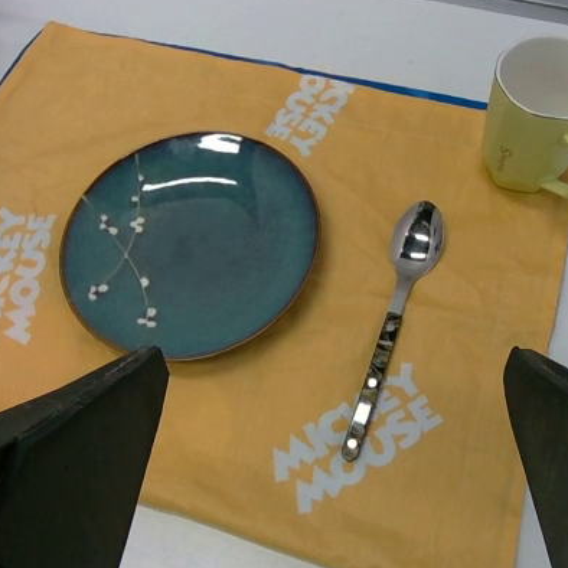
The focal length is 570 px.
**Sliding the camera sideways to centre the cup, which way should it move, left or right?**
Right

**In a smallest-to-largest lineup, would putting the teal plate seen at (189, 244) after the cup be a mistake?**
No

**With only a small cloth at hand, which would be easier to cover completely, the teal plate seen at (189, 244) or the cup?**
The cup

